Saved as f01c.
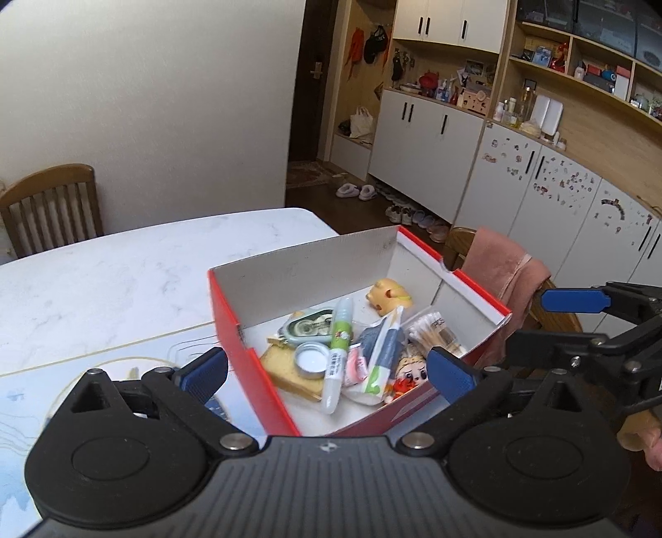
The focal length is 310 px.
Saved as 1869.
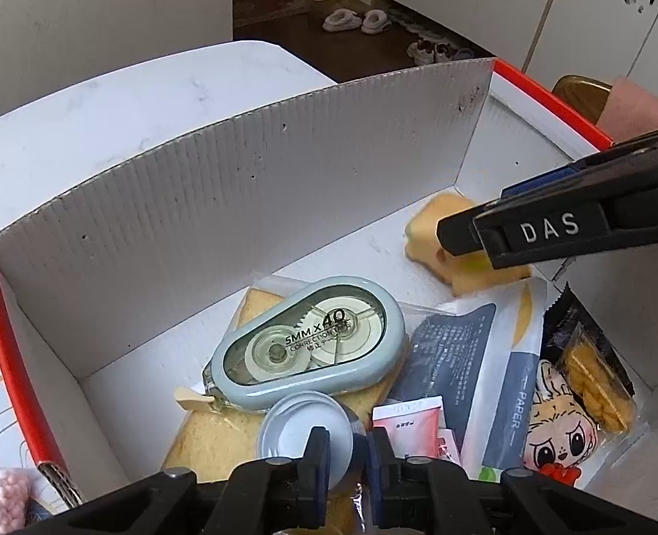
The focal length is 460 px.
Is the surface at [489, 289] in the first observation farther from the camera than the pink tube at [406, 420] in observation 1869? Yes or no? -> yes
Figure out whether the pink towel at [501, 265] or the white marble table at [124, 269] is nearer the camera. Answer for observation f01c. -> the white marble table
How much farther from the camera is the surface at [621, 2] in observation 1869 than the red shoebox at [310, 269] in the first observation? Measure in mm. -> 821 mm
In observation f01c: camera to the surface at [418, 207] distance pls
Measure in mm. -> 2467 mm
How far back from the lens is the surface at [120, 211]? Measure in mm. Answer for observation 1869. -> 168 mm
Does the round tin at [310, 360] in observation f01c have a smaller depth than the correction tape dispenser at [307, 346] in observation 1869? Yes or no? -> no
